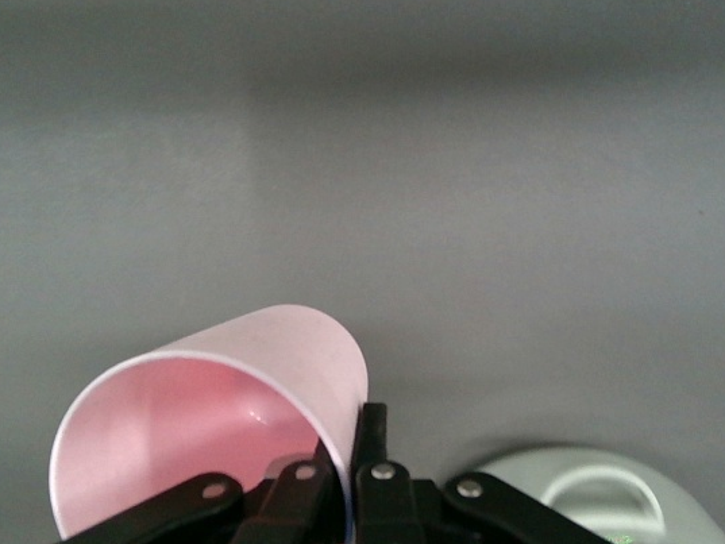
Input: Distance of the spot at 29,70 relative to the cup at 215,417? Use centimeters. A rough figure will do.
Output: Just about 37 centimetres.
Input: What is the direct line distance between the spot at 404,327 and the spot at 326,352? Use centimeters. A rough figure will do.
Output: Looks like 24 centimetres.
Input: I'd like the distance from the camera to the cup at 215,417. Use centimeters. A rough figure will do.
Output: Approximately 19 centimetres.
Input: Depth to the spot at 29,70, please. Use centimeters. A rough figure will do.
Output: Around 41 centimetres.
Input: Which is at a greater distance from the camera, the spot at 326,352 or the spot at 141,331?
Output: The spot at 141,331 lies farther out.
Input: Give me the direct distance from the spot at 141,331 to the spot at 369,145. Use centimeters. A rough figure will do.
Output: That's roughly 23 centimetres.
